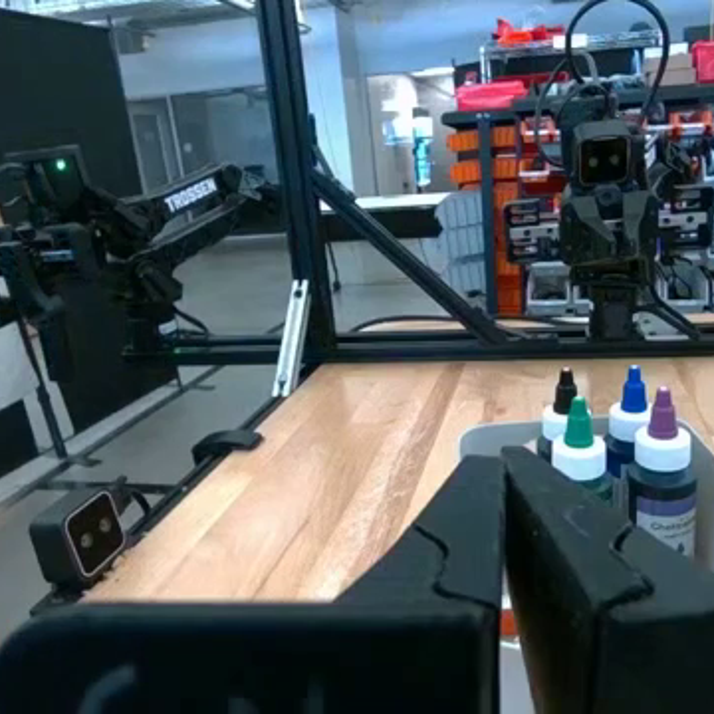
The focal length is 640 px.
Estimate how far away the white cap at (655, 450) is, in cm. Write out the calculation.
Actual size ≈ 2.7 cm
Edge pixels: (635, 450), (691, 450)
Size in the image = 691 - 635 = 56 px
Distance = focal length · actual size / size in the image = 640 · 2.7 / 56 = 30.9 cm
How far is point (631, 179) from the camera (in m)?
0.57
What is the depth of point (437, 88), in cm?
443.7
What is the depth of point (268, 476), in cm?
53.4
